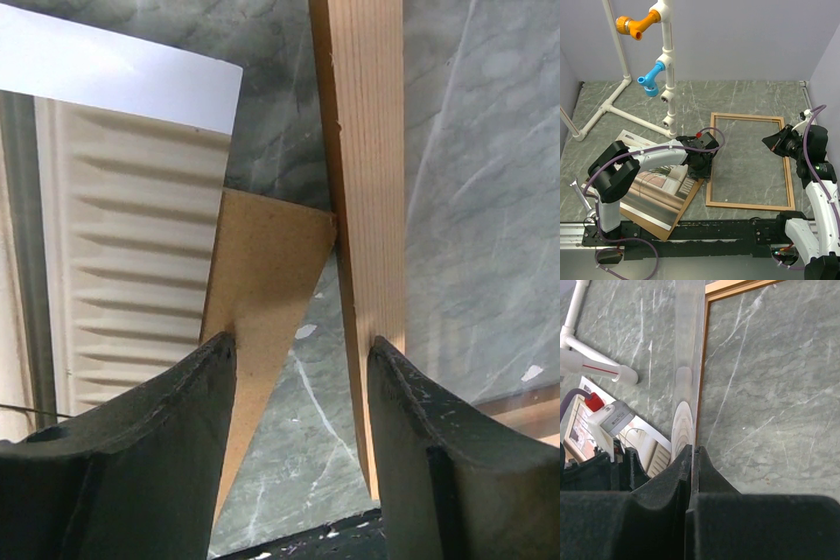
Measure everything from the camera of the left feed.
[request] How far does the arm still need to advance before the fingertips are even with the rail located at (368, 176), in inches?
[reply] 0.6
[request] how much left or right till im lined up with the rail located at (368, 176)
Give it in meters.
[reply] right by 0.017
